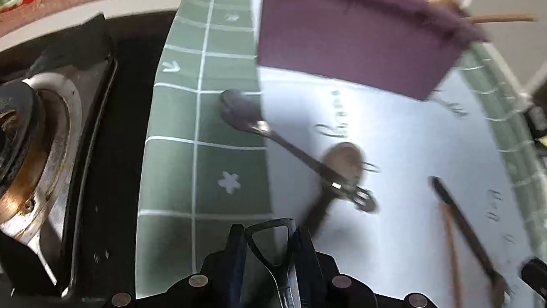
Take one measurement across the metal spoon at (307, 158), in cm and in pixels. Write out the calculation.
True size ≈ 13.8 cm
Endpoints: (220, 97), (375, 207)
Size in pixels = sqrt((375 - 220)^2 + (207 - 97)^2) = 190 px
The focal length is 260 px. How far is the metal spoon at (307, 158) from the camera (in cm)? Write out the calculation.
Depth = focal length * true size / size in pixels = 260 * 13.8 / 190 = 18.9 cm
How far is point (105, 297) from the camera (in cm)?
11.0
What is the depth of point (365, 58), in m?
0.191
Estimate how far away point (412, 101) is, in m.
0.226
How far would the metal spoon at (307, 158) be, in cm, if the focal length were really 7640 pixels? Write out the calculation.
Depth = focal length * true size / size in pixels = 7640 * 13.8 / 190 = 554.9 cm
